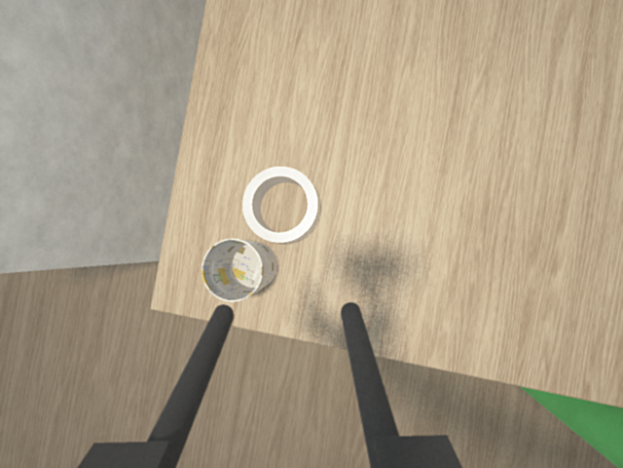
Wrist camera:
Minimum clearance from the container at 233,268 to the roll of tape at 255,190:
9 millimeters
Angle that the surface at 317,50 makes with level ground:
0°
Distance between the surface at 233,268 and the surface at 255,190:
124 millimeters
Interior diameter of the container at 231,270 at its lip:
71 millimeters
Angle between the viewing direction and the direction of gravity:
6°
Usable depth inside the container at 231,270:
97 millimeters
